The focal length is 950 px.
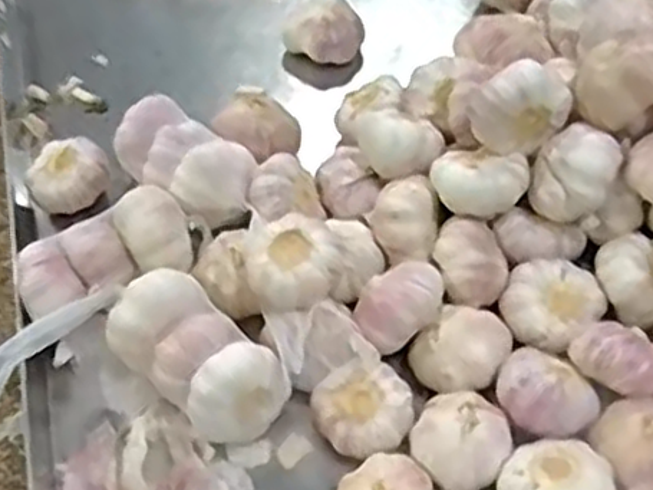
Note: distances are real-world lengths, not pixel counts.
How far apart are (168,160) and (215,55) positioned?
0.166 metres

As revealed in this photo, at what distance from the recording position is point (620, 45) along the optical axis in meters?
0.591

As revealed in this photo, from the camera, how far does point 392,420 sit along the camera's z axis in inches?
21.43

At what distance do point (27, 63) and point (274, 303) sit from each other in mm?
382

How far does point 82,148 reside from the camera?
0.686 meters

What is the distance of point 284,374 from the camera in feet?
1.740

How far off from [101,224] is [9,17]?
0.309m

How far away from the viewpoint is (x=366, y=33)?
2.649 ft

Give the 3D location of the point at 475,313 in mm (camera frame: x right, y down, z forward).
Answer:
(92, 43, 592)

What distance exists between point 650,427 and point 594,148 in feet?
0.557

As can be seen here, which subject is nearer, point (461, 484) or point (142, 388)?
point (461, 484)

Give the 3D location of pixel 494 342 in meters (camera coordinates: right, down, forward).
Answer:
(0.100, 0.059, 0.573)

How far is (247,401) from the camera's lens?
54.3cm

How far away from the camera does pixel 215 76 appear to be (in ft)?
2.545

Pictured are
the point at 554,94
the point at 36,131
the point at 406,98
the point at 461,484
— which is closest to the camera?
the point at 461,484

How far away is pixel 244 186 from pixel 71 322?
0.146m

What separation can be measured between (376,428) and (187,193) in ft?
0.706

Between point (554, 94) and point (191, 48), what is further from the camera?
point (191, 48)

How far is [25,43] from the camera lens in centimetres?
82.8

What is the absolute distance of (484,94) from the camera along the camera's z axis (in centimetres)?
59.5

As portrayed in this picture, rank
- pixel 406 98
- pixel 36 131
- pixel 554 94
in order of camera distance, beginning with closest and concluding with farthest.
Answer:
pixel 554 94, pixel 406 98, pixel 36 131

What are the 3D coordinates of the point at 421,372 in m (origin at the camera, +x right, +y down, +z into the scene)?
(0.057, 0.078, 0.576)

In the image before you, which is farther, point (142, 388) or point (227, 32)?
point (227, 32)
